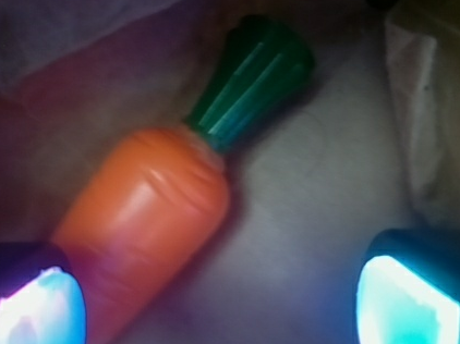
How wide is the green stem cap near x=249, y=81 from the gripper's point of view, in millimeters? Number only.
17
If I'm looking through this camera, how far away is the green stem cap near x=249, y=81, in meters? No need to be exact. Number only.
0.08
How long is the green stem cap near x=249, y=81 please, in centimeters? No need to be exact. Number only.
3
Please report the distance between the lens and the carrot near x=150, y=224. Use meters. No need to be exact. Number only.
0.07
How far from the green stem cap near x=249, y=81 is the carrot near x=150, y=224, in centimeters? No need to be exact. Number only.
4
